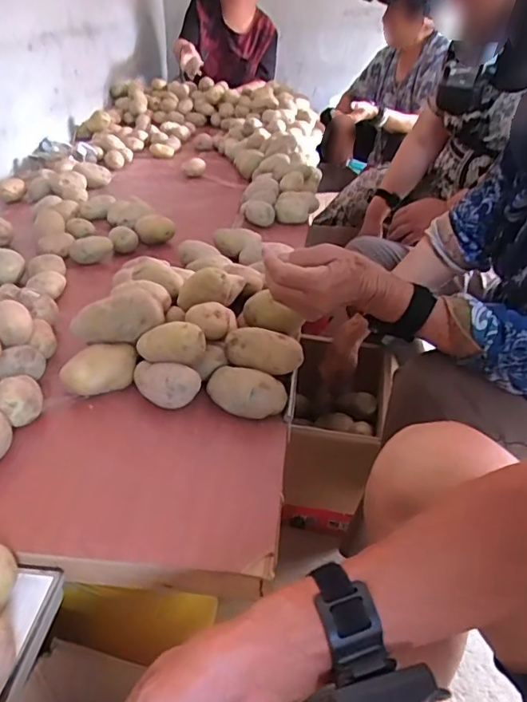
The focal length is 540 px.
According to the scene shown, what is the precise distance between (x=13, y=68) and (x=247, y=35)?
1.051 meters

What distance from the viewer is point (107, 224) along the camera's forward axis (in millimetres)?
1092

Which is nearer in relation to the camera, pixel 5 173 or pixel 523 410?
pixel 523 410

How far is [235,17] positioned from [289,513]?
2006 millimetres

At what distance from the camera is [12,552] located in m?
0.462

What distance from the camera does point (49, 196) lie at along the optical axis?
1163mm

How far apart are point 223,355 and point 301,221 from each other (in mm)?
597

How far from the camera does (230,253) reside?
99.2cm

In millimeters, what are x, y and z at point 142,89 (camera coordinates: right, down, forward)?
(-437, -944, 1946)

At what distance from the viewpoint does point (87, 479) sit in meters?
0.542

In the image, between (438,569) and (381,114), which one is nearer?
(438,569)

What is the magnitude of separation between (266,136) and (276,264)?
105.1 centimetres

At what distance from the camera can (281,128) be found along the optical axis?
1.524 metres

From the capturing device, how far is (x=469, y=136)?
3.756ft

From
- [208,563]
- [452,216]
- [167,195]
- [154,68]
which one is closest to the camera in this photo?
[208,563]

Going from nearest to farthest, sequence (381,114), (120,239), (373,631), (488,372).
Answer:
(373,631) → (488,372) → (120,239) → (381,114)

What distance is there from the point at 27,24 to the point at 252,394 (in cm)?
132.6

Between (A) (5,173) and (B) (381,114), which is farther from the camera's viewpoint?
(B) (381,114)

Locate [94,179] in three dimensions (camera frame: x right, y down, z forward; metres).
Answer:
(-0.404, -0.410, 1.290)

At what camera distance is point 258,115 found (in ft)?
5.387

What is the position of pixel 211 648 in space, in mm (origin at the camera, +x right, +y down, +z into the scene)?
(-32, 186, 337)

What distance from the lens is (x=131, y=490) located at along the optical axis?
0.532 meters

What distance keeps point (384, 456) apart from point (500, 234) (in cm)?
47.0
